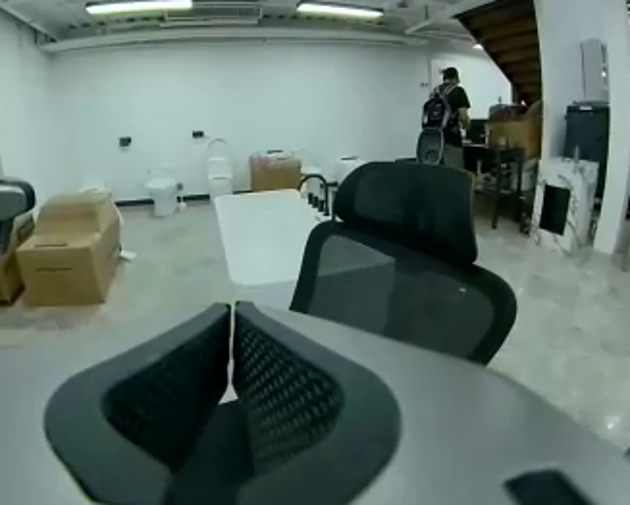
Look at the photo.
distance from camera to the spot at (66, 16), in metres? 2.004 metres.
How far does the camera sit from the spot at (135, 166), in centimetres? 363.3 centimetres.
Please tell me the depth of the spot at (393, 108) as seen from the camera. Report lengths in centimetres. 501.4 centimetres.
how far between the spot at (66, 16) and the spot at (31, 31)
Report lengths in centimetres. 53.2 centimetres.
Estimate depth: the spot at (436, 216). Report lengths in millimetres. 581 millimetres.
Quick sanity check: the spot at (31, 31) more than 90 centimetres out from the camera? Yes.
